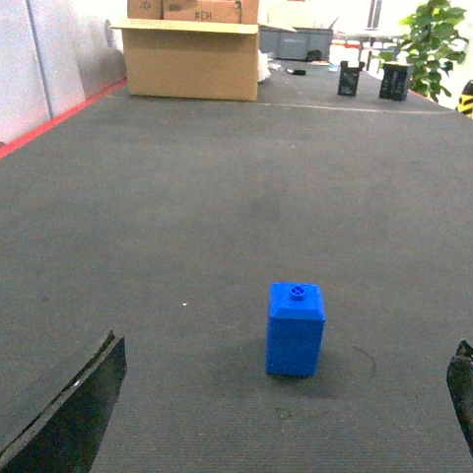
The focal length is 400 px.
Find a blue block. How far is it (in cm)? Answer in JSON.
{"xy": [296, 320], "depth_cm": 31.5}
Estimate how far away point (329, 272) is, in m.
0.493
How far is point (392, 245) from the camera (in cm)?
56.0
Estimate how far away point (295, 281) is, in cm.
47.2
